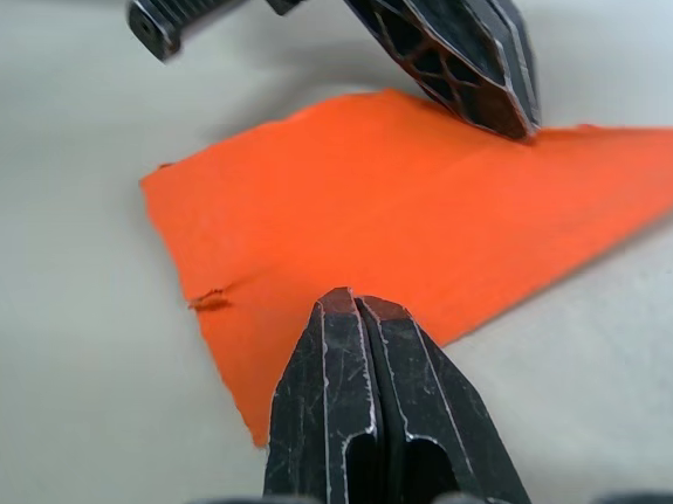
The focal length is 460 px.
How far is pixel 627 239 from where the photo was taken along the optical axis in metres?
0.11

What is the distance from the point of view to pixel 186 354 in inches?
3.95

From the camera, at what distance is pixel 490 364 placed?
0.10 metres

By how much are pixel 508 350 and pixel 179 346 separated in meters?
0.07

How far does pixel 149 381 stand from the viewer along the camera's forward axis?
3.84 inches

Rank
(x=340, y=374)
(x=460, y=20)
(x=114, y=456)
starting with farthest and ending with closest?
(x=460, y=20) → (x=114, y=456) → (x=340, y=374)

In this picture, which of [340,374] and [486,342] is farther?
[486,342]

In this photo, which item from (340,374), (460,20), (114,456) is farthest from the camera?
(460,20)

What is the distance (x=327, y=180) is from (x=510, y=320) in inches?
2.28

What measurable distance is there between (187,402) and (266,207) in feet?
0.17

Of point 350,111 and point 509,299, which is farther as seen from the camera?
point 350,111

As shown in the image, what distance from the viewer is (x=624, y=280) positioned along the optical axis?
0.337ft

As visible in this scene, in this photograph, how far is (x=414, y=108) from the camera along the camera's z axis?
5.24 inches

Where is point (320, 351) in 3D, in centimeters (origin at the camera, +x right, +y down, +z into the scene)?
(-0.3, 1.5, 7.1)

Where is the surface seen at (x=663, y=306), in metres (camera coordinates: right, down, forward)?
(0.072, 0.012, 0.102)

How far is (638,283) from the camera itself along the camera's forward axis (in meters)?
0.10

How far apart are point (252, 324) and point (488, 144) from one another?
7.9 cm

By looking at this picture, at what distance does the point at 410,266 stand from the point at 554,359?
37 mm

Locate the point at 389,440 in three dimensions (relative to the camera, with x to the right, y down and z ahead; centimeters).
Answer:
(0.7, 2.5, 6.0)

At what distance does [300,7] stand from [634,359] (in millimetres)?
139

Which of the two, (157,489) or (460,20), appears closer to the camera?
(157,489)

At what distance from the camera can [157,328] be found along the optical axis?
104mm

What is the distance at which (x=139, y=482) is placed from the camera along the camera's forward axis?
86 mm
